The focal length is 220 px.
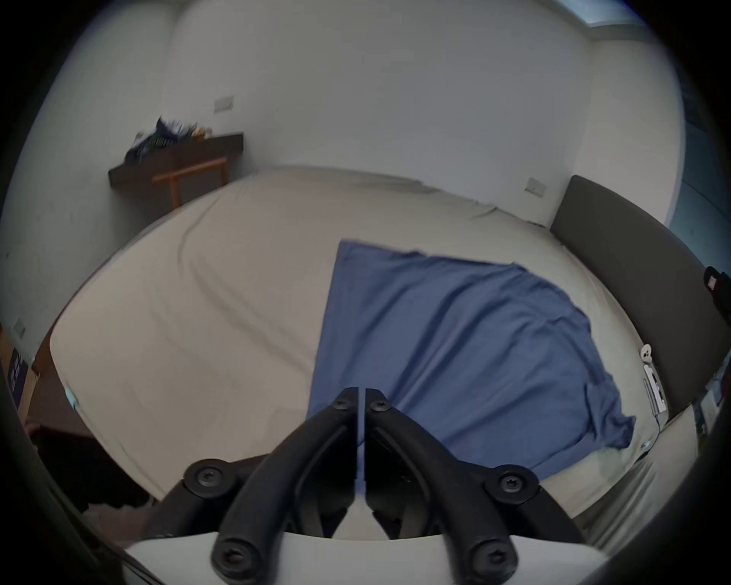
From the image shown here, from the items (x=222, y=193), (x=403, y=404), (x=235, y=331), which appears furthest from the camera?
(x=222, y=193)

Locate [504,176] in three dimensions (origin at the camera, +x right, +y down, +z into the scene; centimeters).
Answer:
(89.6, -75.7, 108.5)

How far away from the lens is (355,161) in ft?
3.824

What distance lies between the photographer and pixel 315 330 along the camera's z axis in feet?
0.957

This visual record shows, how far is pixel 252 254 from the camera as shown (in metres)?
0.405

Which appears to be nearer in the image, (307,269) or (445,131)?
(307,269)

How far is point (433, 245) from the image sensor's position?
0.557 metres

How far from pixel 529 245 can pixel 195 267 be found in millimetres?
1163

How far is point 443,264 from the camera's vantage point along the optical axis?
47.3cm

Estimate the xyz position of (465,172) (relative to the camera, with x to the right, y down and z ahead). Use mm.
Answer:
(621, -755, 1120)

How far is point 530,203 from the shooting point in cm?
115.2

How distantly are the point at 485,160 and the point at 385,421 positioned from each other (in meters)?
1.501

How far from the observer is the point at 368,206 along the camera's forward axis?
709 mm

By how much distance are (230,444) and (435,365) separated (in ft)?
0.865

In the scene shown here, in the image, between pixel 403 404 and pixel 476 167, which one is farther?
pixel 476 167

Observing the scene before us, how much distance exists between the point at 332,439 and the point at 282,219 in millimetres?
584

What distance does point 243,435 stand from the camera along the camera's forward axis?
0.553ft

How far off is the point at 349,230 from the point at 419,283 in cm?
25.1

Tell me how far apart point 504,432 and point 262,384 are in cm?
30.3

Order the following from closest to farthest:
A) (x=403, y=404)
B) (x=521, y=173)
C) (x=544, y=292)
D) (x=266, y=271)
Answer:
(x=403, y=404), (x=266, y=271), (x=544, y=292), (x=521, y=173)

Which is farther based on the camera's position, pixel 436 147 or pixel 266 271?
pixel 436 147

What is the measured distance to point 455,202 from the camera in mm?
1010

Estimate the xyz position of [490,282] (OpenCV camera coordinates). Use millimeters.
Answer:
(280, -25, 435)
